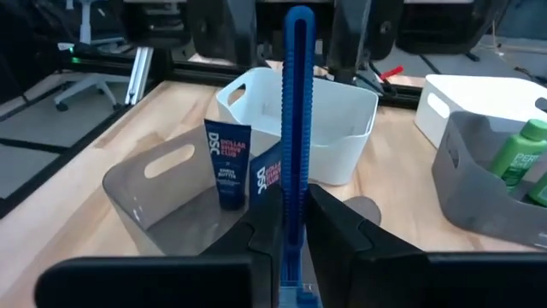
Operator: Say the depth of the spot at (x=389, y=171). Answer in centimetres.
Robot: 38.1
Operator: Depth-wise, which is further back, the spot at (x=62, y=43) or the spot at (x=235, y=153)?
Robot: spot at (x=62, y=43)
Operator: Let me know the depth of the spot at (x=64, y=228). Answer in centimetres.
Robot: 27.5
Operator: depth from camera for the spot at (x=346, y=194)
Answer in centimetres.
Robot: 34.0
